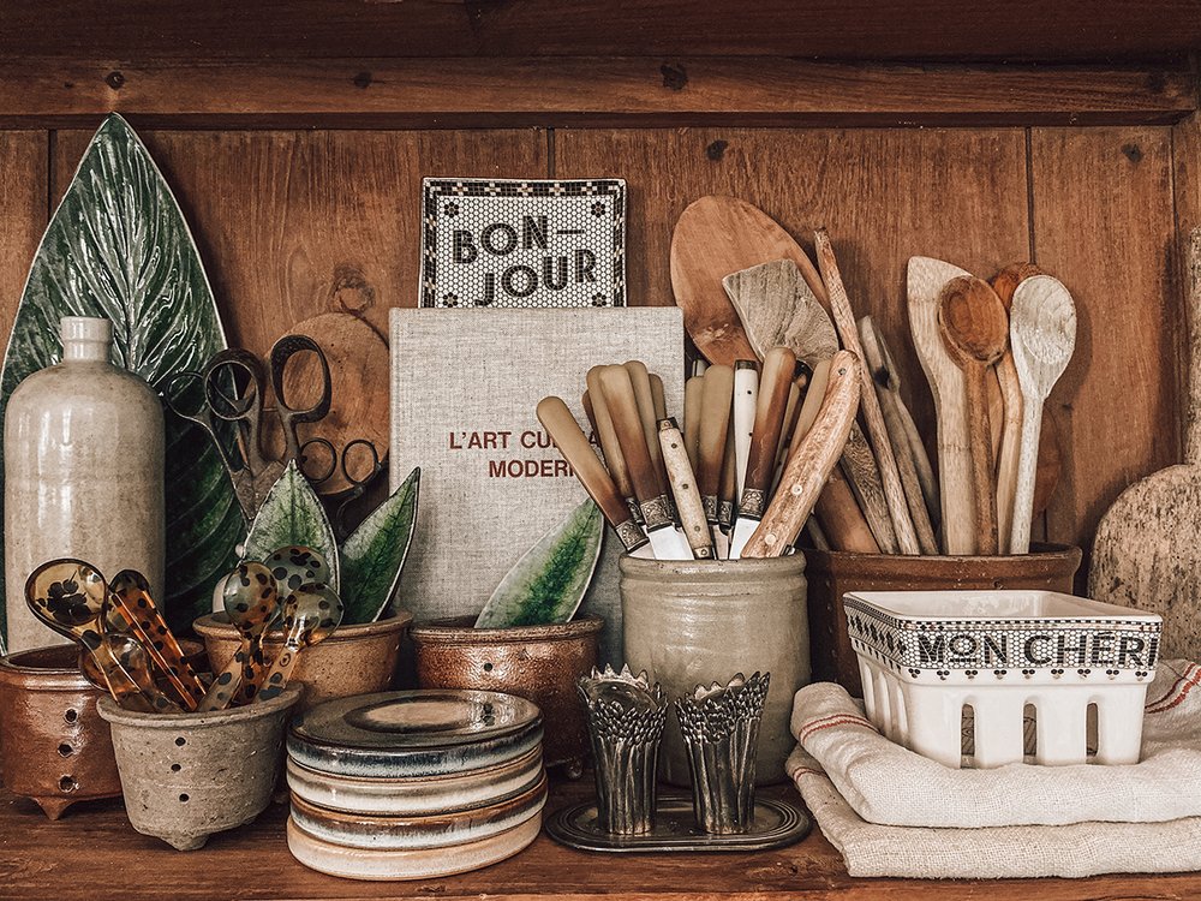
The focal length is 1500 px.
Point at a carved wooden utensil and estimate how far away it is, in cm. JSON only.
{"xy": [873, 416], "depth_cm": 103.7}
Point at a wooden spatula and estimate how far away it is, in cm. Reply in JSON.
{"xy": [945, 401], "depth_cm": 106.2}
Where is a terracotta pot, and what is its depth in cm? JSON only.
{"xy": [913, 578], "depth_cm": 97.0}
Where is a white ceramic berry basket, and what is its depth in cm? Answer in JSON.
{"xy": [1004, 673], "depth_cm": 83.4}
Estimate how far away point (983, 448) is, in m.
1.039
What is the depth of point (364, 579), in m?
0.984
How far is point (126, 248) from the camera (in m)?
1.083
